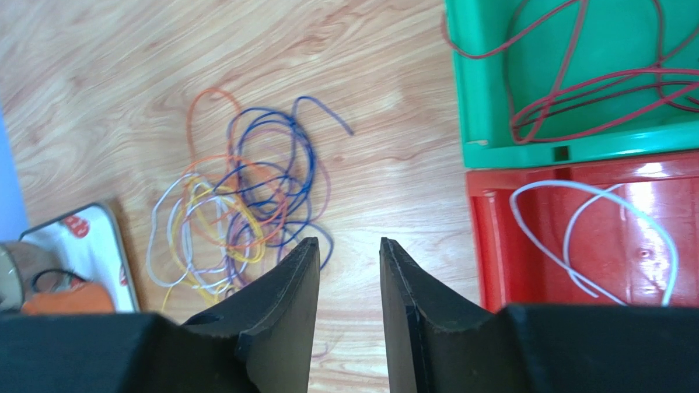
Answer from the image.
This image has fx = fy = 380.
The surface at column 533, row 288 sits 24.4 centimetres from the camera.
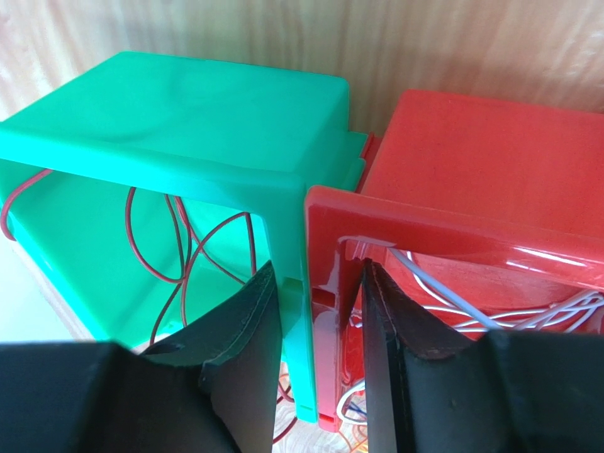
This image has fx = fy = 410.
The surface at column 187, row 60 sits 18.0 centimetres from the camera.
